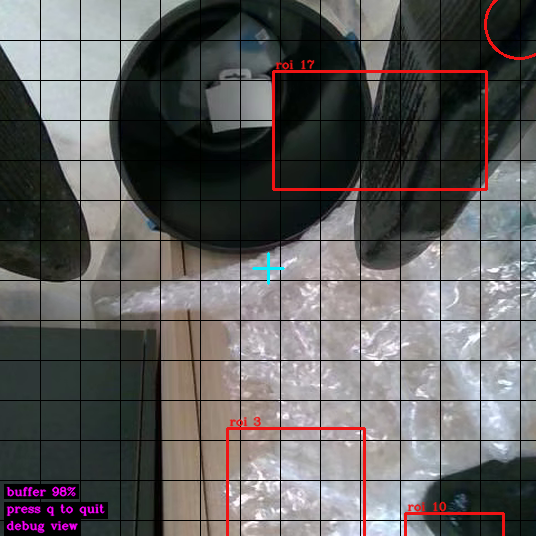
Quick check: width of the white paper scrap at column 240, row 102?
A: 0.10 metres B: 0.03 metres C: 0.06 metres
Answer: A
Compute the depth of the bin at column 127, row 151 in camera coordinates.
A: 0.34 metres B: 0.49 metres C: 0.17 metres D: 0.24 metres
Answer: B
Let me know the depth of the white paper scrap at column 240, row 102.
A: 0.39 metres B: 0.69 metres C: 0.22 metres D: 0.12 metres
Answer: B
